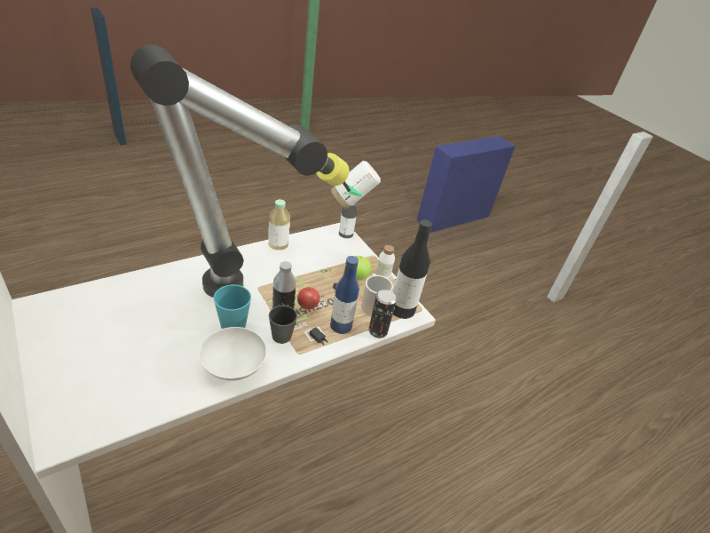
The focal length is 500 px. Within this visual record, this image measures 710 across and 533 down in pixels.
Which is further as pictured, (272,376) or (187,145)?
(272,376)

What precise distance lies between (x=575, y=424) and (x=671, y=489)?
39.5 cm

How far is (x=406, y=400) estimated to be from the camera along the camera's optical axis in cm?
206.9

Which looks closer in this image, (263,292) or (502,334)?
(263,292)

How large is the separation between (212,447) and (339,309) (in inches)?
35.47

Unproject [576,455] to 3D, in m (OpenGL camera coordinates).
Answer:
(0.883, -0.752, -1.978)

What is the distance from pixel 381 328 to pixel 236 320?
36.8 cm

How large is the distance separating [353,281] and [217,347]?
36.9 cm

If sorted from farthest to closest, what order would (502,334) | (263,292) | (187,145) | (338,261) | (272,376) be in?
1. (502,334)
2. (338,261)
3. (263,292)
4. (272,376)
5. (187,145)

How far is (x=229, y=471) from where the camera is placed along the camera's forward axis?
1.738 meters

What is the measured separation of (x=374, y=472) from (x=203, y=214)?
1.159 metres

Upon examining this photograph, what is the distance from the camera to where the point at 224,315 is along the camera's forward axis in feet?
3.978

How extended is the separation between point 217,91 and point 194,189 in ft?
0.765

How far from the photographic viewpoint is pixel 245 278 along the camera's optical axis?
1.430 meters

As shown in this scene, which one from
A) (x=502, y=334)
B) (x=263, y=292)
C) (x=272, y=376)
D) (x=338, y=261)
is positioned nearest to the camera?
(x=272, y=376)

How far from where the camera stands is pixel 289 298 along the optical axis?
1284 millimetres

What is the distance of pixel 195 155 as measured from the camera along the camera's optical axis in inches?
42.27

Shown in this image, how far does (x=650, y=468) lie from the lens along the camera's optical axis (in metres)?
1.977

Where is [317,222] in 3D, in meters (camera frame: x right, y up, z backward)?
(-0.225, 0.262, -2.958)

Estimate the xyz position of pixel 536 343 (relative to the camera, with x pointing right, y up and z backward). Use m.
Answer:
(0.890, -0.376, -2.430)

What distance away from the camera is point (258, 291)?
139.6 cm

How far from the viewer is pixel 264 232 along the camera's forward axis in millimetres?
2815

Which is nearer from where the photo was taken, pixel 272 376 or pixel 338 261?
pixel 272 376
